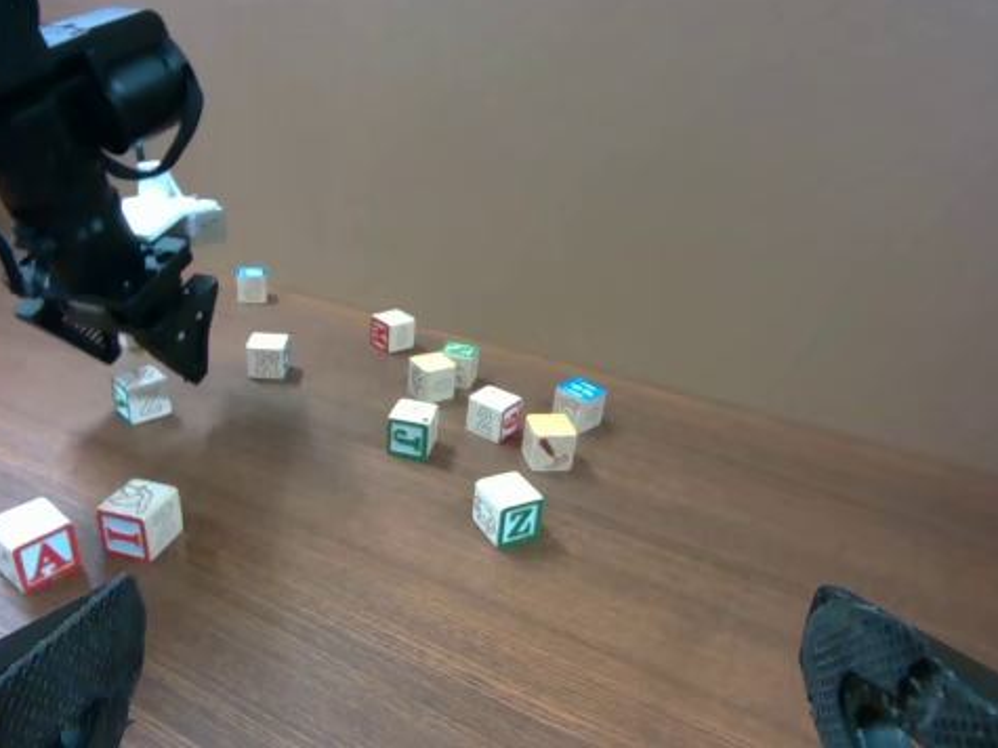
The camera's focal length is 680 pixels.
Current distance from fingertips to the pale wooden cube at pixel column 30, row 530?
1: 12.8 inches
2: 19.2 inches
Answer: 1
whats the distance to the letter-A cube at pixel column 412, row 419 from the gripper fingers
1: 27.4 inches
2: 14.9 inches
Answer: 2
